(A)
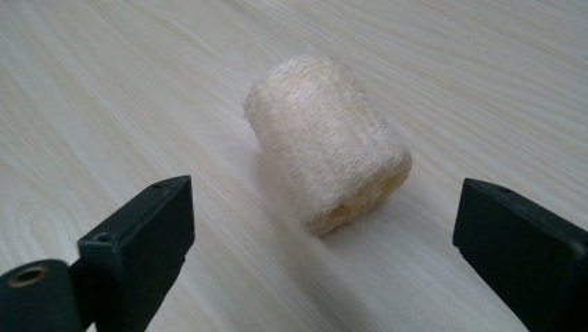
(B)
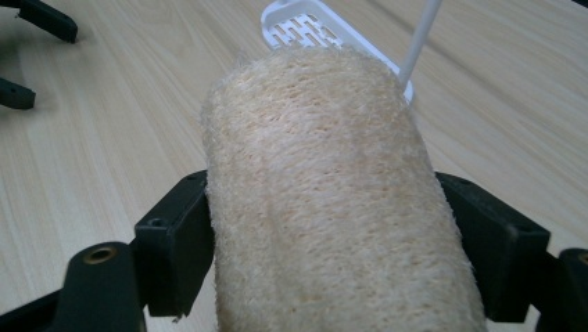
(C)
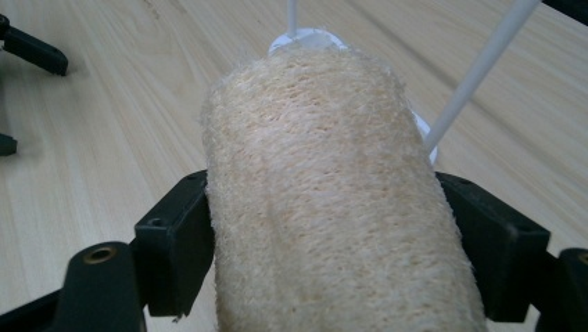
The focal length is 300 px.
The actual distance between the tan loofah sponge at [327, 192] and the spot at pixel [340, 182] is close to 0.4 cm.
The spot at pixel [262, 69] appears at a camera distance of 7.3 cm.
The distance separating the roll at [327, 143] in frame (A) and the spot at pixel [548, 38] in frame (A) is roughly 26.0 cm.
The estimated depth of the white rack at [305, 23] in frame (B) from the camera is 29.0 cm.
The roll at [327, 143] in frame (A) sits 12.4 cm from the camera.
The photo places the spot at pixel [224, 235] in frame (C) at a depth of 7.1 cm.
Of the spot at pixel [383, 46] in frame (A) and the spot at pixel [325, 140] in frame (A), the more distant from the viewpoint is the spot at pixel [383, 46] in frame (A).
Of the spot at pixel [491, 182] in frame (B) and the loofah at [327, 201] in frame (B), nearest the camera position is the loofah at [327, 201] in frame (B).
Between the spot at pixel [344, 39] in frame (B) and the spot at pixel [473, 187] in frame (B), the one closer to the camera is the spot at pixel [473, 187] in frame (B).
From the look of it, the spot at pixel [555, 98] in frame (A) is 21.8 cm from the camera.
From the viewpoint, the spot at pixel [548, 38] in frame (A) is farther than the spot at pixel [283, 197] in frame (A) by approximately 8.0 cm.
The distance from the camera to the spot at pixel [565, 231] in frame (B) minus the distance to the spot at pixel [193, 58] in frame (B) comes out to -8.5 cm.
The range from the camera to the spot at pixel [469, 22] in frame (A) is 26.2 cm.
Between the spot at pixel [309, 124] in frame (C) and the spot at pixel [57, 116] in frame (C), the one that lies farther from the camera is the spot at pixel [57, 116] in frame (C).
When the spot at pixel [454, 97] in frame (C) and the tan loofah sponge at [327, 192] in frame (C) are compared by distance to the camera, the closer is the tan loofah sponge at [327, 192] in frame (C).
